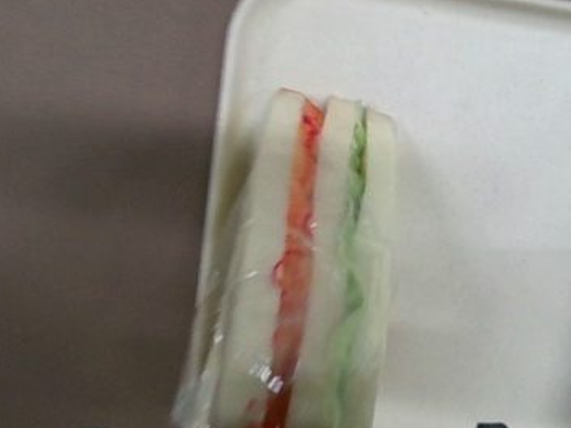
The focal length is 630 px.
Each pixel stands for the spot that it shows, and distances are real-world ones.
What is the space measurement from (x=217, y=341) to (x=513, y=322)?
0.433 ft

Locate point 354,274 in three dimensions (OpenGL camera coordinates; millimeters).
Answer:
(23, -20, -201)

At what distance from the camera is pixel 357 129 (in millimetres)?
242

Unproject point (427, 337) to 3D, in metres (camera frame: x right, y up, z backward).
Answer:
(0.060, -0.052, -0.259)

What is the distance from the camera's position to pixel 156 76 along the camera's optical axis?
0.861ft

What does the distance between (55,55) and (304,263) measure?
14.4cm

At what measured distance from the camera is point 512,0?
0.232m

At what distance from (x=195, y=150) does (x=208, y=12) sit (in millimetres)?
55

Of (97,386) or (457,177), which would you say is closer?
(457,177)

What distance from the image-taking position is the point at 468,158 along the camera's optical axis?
24.5 cm

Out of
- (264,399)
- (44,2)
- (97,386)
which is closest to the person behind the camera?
(264,399)

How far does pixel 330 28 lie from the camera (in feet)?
0.807

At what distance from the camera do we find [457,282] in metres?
0.253

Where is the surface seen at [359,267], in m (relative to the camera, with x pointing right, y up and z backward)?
(0.025, -0.018, -0.203)

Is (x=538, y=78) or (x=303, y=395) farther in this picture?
(x=538, y=78)

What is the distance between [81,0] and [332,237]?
144 millimetres

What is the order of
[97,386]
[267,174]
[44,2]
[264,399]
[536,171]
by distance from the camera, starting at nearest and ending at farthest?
[264,399], [267,174], [536,171], [44,2], [97,386]

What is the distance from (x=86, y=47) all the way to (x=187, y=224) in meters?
0.081

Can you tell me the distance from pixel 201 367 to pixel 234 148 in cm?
8.7

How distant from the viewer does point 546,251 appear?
245 millimetres

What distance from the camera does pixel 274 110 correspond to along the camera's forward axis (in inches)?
9.61

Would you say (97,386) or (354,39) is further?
(97,386)

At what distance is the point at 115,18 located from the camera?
0.262 metres
